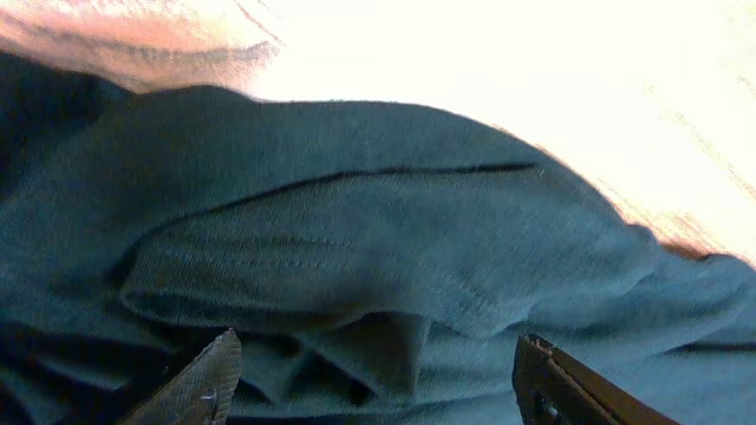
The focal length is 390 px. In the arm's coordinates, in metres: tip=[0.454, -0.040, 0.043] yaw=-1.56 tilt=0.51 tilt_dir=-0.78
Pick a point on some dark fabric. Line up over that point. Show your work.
Dark fabric: pixel (363, 230)
Spot straight below the gripper: (342, 310)
Offset right in the picture ≈ 0.006 m
Offset up in the picture ≈ 0.026 m
Picture right, in the arm's axes = (cos(yaw), sin(yaw)) = (cos(-1.56), sin(-1.56)) = (0.011, -1.000)
Picture up, in the arm's axes = (-sin(yaw), cos(yaw)) = (1.000, 0.011)
Move = offset right * picture right + offset up * picture up = 0.006 * (0.011, -1.000) + 0.026 * (1.000, 0.011) = (0.026, -0.006) m
Target = tip + move = (0.454, -0.040) + (0.026, -0.006) = (0.480, -0.046) m
Distance to move = sqrt(0.026^2 + (-0.006)^2) = 0.027 m
Already lined up (within 0.02 m)? 0.027 >= 0.02, so no
